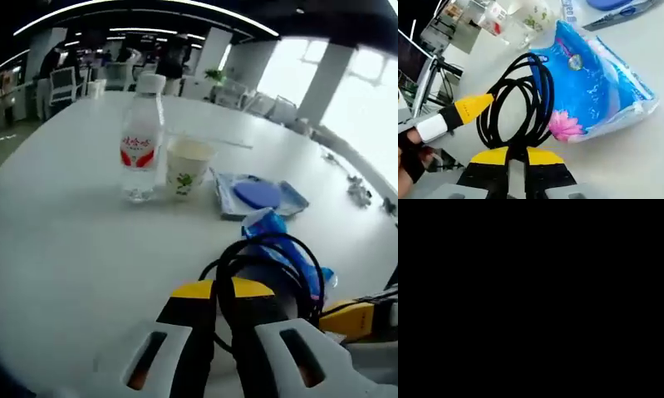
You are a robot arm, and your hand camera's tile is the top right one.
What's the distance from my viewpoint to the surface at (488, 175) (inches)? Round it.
The camera sees the surface at (488, 175) at a depth of 3 in.

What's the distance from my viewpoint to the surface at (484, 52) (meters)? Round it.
The surface at (484, 52) lies at roughly 0.53 m from the camera.

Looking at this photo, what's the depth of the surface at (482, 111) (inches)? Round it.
The depth of the surface at (482, 111) is 7 in.

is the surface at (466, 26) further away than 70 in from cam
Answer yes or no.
yes

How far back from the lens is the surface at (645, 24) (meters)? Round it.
The surface at (645, 24) is at a depth of 0.15 m.

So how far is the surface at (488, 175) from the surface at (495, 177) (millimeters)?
A string stretched from the surface at (488, 175) to the surface at (495, 177) would measure 4 mm.

